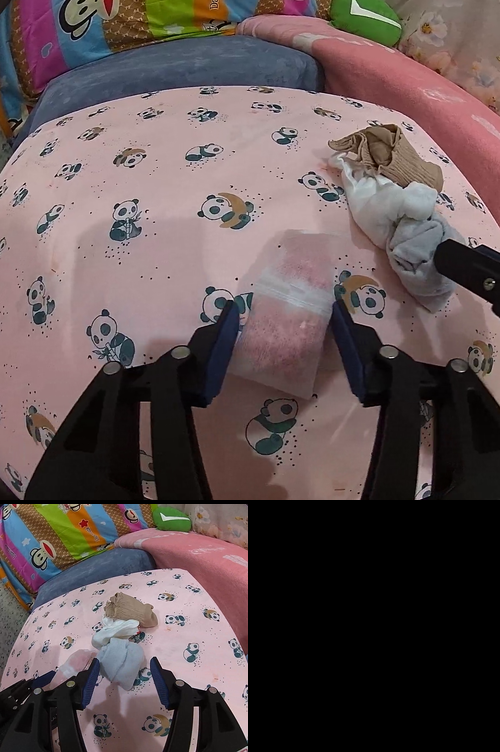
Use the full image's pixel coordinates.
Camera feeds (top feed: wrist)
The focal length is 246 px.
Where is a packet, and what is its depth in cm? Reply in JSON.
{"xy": [284, 321], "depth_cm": 11.3}
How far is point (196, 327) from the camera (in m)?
0.115
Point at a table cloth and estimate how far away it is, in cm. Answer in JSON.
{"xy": [161, 260], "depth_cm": 13.1}
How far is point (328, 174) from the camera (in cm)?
20.0
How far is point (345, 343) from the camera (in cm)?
9.1
